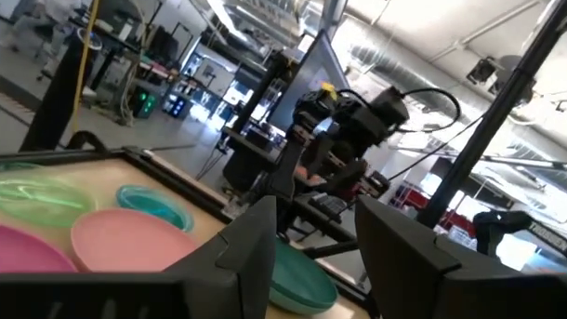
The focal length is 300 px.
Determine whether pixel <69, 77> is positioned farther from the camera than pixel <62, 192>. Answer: Yes.
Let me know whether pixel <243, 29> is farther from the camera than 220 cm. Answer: Yes.
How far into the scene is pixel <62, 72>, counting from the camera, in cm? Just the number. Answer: 137
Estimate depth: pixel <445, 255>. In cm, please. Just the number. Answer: 6
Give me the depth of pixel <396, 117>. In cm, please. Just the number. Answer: 48
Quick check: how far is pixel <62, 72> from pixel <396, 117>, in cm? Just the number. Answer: 152
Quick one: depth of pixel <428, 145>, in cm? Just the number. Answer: 468
